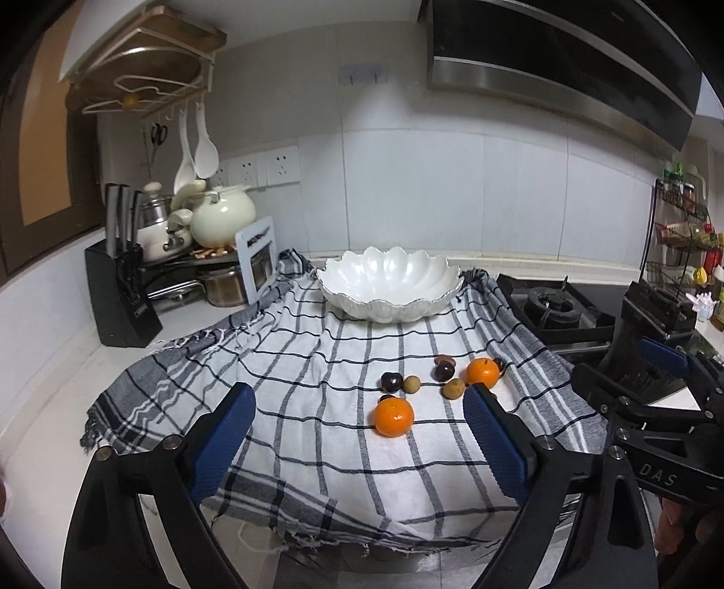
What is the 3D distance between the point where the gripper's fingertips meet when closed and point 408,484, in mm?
178

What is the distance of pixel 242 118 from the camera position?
536 millimetres

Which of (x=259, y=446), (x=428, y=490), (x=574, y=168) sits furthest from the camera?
(x=574, y=168)

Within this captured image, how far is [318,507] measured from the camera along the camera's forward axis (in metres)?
0.21

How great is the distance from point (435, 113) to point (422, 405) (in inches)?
23.87

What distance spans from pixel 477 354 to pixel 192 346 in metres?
0.48

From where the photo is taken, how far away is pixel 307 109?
0.53 meters

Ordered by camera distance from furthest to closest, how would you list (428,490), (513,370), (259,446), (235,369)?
(235,369)
(513,370)
(259,446)
(428,490)

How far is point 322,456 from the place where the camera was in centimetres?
26.5

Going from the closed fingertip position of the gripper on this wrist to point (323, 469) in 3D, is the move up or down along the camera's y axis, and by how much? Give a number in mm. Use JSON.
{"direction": "down", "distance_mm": 130}

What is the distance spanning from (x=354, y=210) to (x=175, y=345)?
1.640 feet

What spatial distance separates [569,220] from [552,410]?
59.8cm

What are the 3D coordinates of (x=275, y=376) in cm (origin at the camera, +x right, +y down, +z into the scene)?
(-12.2, 10.0, 38.5)

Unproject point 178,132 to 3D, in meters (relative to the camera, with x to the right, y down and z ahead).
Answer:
(-0.437, -0.422, 0.468)

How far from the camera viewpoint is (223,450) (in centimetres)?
7.7

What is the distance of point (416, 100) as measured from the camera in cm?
50.0

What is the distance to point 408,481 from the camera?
23.4 centimetres

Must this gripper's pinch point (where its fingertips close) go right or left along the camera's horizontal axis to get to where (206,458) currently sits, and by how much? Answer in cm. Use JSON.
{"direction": "left", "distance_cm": 4.5}

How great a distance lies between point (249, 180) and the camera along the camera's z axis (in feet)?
2.02

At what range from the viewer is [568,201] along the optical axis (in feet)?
1.85

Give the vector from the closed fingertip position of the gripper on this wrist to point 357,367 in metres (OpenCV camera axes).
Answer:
(-0.002, 0.052, 0.267)

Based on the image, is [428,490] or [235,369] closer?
[428,490]

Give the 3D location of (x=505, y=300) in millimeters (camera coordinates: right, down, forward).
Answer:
(269, -13, 462)

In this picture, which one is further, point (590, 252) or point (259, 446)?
point (590, 252)

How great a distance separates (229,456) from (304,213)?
65.1 cm

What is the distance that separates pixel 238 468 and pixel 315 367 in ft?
0.60

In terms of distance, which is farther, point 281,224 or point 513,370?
point 281,224
